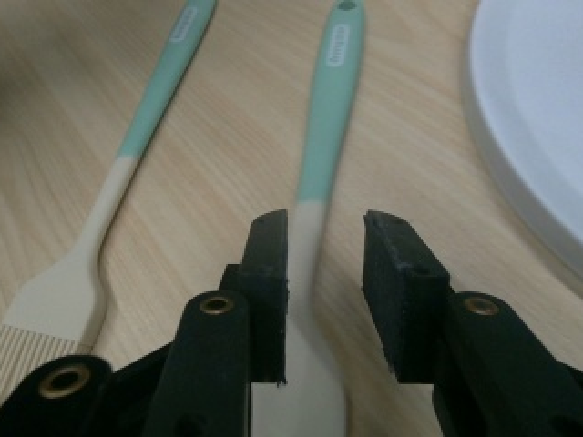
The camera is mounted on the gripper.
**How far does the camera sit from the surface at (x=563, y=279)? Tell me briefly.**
Estimated at 11.4 cm.

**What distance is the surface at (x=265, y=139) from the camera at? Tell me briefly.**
15.4 cm.

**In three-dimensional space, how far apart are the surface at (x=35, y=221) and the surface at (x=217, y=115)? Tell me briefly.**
Around 8.2 cm.

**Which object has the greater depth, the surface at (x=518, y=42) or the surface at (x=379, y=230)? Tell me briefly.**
Probably the surface at (x=518, y=42).

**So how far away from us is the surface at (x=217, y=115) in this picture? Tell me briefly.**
About 16.3 cm.

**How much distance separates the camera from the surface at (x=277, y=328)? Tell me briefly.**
Maybe 7.4 cm.

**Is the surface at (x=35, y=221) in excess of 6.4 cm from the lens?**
yes

